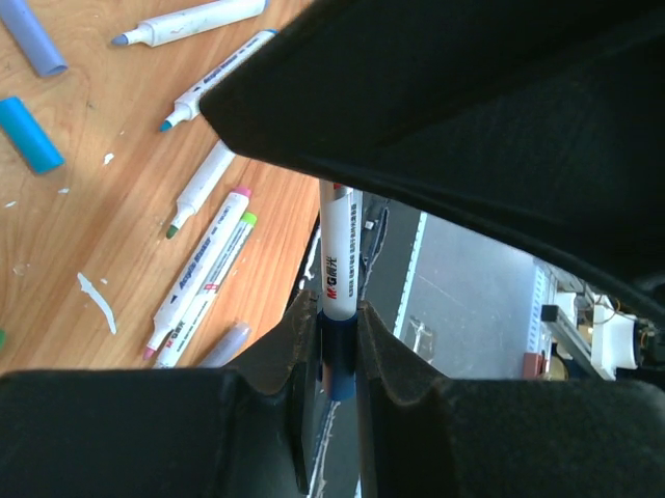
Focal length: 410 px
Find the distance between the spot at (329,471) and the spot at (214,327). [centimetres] About 15.0cm
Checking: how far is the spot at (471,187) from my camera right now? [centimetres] About 7.0cm
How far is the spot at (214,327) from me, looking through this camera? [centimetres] About 24.0cm
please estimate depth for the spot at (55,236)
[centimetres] About 18.3cm
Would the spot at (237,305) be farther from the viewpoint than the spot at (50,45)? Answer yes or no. Yes
